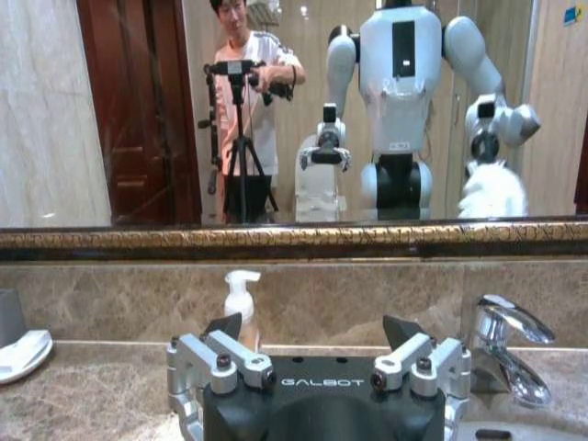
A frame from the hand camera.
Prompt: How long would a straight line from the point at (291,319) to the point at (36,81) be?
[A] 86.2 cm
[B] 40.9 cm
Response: A

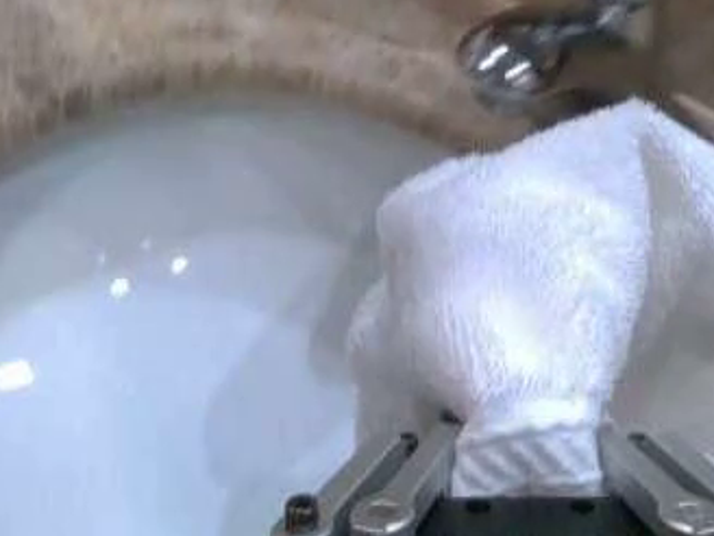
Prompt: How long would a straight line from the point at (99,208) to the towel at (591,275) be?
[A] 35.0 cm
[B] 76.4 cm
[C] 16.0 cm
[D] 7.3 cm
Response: A

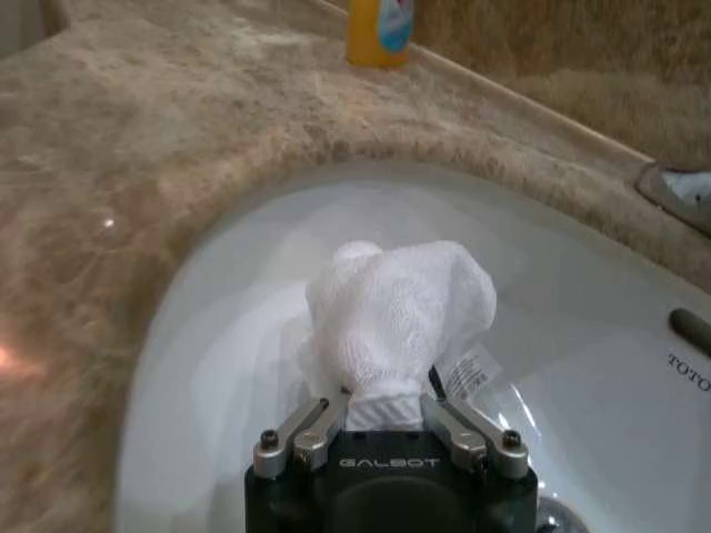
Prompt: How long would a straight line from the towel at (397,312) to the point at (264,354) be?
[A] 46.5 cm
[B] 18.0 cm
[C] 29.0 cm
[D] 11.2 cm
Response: D

